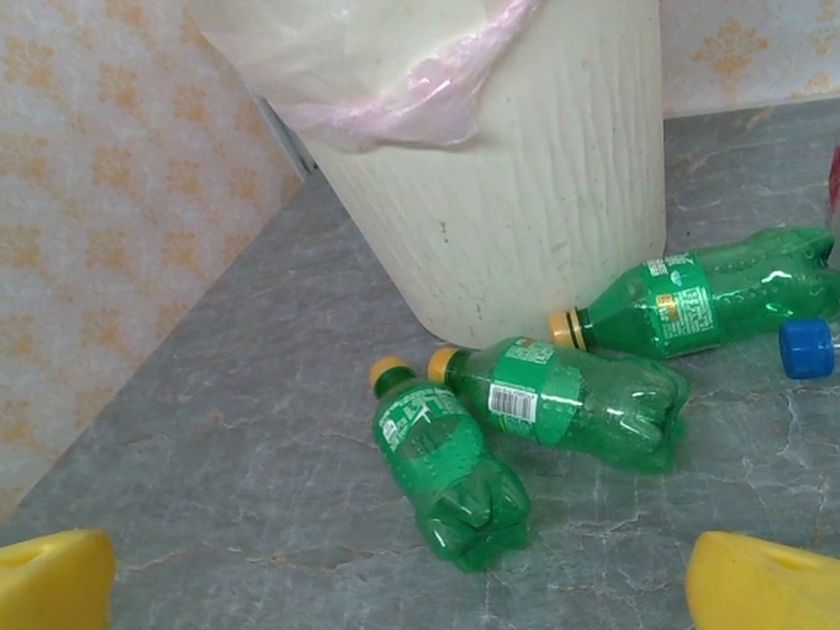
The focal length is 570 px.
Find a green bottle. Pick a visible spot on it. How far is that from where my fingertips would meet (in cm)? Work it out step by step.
Where the fingertips would meet: at (403, 559), depth ≈ 9.3 cm
Green bottle: at (691, 302), depth ≈ 32.6 cm
Forward = object depth - fingertip depth = 32.6 - 9.3 = 23.3 cm
Right of the fingertips ≈ 16.7 cm
Down from the fingertips ≈ -6.0 cm
Total distance = √(forward² + right² + down²) = √(23.3² + 16.7² + (-6.0)²) = 29.3 cm
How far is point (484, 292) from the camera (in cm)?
38.2
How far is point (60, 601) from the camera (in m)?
0.080
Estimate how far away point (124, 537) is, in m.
0.459
